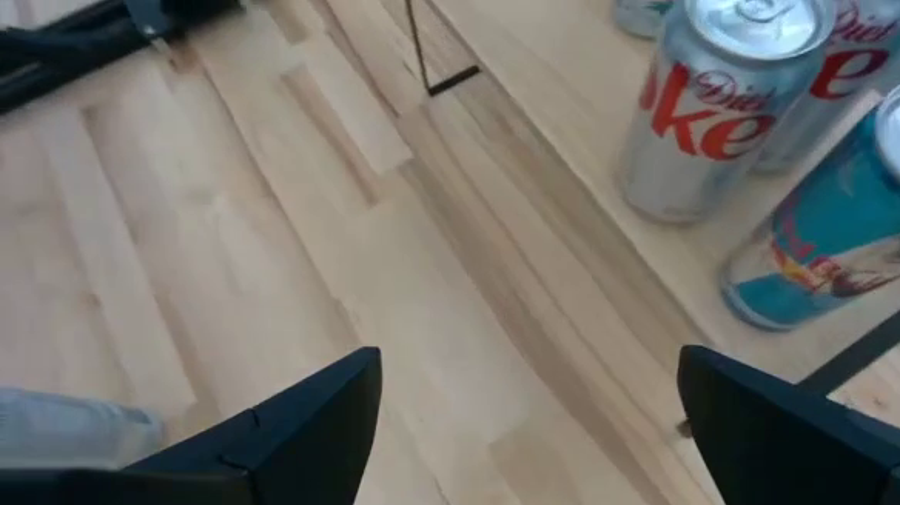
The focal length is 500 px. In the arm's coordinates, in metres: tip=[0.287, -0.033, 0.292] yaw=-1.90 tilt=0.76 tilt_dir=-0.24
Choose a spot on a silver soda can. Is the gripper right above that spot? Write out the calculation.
Silver soda can: at (885, 37)
Going straight down, the gripper lands at: (533, 453)
Gap right in the picture ≈ 0.149 m
Gap up in the picture ≈ 0.148 m
Picture right, in the arm's axes = (cos(yaw), sin(yaw)) = (cos(-1.90), sin(-1.90)) = (-0.323, -0.946)
Picture up, in the arm's axes = (-sin(yaw), cos(yaw)) = (0.946, -0.323)
Move = gap right · picture right + gap up · picture up = 0.149 · (-0.323, -0.946) + 0.148 · (0.946, -0.323) = (0.092, -0.189) m
Target = tip + move = (0.287, -0.033) + (0.092, -0.189) = (0.379, -0.222) m
Distance to move = √(0.092² + (-0.189)²) = 0.210 m
Lined up (within 0.02 m)? 0.210 ≥ 0.02, so no
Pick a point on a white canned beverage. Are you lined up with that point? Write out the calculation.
White canned beverage: at (638, 26)
Going straight down, the gripper lands at: (533, 453)
Gap right in the picture ≈ 0.077 m
Gap up in the picture ≈ 0.261 m
Picture right, in the arm's axes = (cos(yaw), sin(yaw)) = (cos(-1.90), sin(-1.90)) = (-0.323, -0.946)
Picture up, in the arm's axes = (-sin(yaw), cos(yaw)) = (0.946, -0.323)
Move = gap right · picture right + gap up · picture up = 0.077 · (-0.323, -0.946) + 0.261 · (0.946, -0.323) = (0.222, -0.157) m
Target = tip + move = (0.287, -0.033) + (0.222, -0.157) = (0.509, -0.190) m
Distance to move = √(0.222² + (-0.157)²) = 0.272 m
Lined up (within 0.02 m)? 0.272 ≥ 0.02, so no
